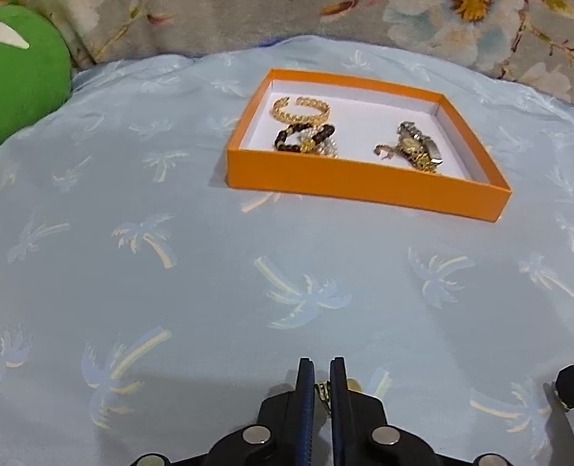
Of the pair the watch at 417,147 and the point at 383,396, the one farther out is the watch at 417,147.
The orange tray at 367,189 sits 22.9 centimetres from the camera.
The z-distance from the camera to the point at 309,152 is 26.2 centimetres.
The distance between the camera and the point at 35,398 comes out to 11.2 centimetres.
